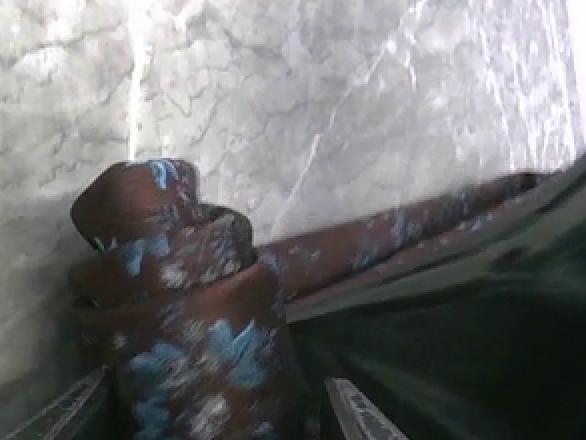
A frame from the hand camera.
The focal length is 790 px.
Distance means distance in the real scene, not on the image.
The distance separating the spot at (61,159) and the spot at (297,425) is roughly 8 centimetres.
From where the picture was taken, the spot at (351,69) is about 29 centimetres away.
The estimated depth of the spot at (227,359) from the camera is 13 centimetres.
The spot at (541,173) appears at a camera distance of 46 centimetres.
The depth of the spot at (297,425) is 14 centimetres.
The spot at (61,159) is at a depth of 18 centimetres.
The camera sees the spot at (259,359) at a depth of 14 centimetres.
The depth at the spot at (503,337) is 15 centimetres.
